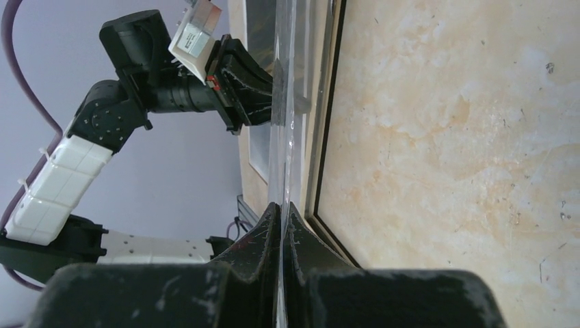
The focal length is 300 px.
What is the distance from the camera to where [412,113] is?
0.255m

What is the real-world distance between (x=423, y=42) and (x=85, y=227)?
1.733 feet

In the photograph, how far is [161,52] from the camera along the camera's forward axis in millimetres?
338

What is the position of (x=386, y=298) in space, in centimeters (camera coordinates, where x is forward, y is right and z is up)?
(3.1, 1.0, -1.4)

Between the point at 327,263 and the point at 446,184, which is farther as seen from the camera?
the point at 446,184

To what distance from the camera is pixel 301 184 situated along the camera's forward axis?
463 mm

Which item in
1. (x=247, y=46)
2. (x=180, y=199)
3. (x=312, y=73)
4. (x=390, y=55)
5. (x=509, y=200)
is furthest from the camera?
(x=180, y=199)

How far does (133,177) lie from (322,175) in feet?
1.997

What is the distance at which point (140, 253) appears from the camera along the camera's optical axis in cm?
49.5

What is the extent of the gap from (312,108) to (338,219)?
15.1 cm

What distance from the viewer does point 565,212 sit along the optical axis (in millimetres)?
164

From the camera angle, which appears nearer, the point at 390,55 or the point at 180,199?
the point at 390,55

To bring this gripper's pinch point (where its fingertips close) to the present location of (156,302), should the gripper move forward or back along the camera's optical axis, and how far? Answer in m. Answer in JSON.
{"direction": "back", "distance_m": 0.118}

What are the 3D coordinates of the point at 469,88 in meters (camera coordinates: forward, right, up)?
(0.206, 0.126, 0.054)

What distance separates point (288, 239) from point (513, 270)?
184mm

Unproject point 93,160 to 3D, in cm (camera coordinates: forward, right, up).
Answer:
(37.4, -25.1, 0.7)

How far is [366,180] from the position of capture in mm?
325

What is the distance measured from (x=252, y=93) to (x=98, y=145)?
0.203 meters

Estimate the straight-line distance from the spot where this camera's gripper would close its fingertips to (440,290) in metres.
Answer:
0.119

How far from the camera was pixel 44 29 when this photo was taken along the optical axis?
66.5 cm

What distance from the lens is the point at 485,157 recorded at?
0.662 feet

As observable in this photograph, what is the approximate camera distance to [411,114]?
256 millimetres

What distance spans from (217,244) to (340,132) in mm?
375

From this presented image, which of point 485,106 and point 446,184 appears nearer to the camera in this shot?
point 485,106

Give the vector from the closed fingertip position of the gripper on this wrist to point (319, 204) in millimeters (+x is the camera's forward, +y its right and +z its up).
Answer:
(285, 47, -36)

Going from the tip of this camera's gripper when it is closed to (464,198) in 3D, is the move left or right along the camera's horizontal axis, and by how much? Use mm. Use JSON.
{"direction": "right", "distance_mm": 134}

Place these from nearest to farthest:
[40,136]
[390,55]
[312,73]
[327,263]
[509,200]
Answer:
[327,263] < [509,200] < [390,55] < [312,73] < [40,136]
